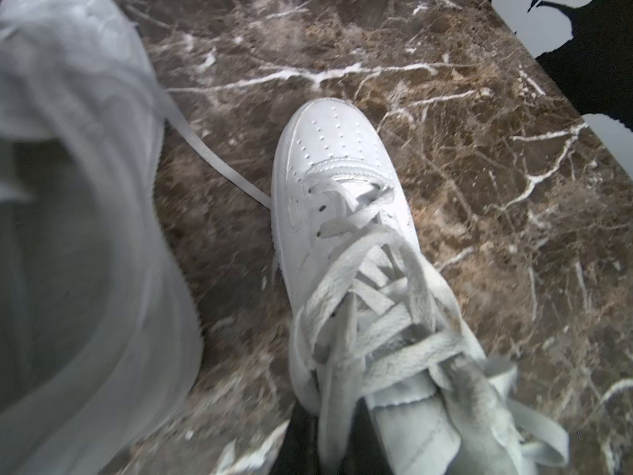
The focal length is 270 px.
Depth reading at point (470,124)?
=> about 10.5 inches
Distance, point (482,96) to point (588,43)?
=> about 7.6 inches
I want to know how far point (371,68) is from the camera.
=> about 10.5 inches
So how far away from us is point (205,214) in this picture?
=> about 7.7 inches
How far does the camera sit from point (588,43)?
=> about 12.7 inches
